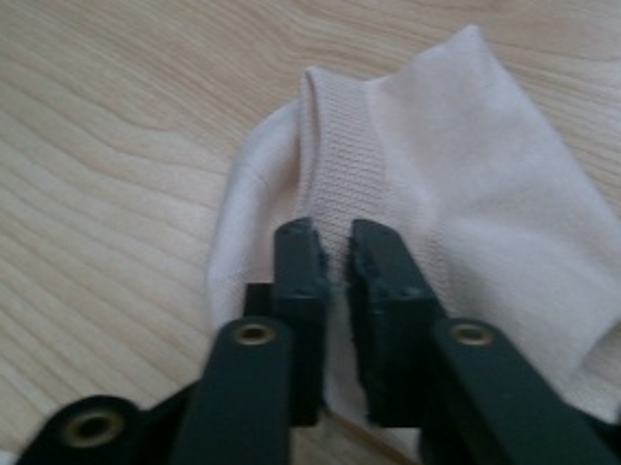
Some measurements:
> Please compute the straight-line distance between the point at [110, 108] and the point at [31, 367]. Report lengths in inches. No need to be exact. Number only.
3
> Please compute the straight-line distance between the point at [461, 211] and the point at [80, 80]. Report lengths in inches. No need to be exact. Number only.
5
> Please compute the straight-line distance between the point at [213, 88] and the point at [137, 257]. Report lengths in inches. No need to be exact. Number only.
2
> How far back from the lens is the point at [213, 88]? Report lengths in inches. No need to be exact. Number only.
6
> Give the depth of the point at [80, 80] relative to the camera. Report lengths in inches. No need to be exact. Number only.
6
